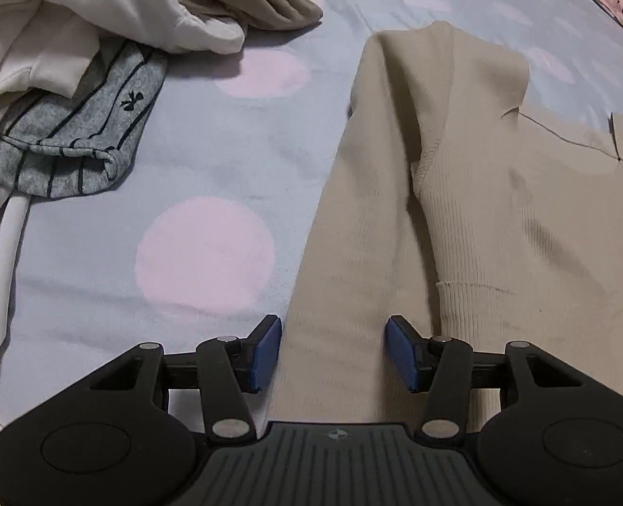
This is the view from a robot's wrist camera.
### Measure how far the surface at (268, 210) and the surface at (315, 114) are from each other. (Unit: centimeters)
Looks like 7.8 cm.

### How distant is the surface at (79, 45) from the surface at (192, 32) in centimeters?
roughly 7.8 cm

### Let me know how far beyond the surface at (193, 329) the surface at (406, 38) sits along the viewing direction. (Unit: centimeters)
Approximately 4.2 cm.

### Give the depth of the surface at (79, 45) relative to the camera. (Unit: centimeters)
That's 16.3 cm.

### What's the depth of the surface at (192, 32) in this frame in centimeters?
It's roughly 19.1 cm from the lens.

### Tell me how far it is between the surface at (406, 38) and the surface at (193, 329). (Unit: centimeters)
Looks like 21.1 cm.

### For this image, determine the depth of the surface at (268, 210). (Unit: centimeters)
It's 18.2 cm away.

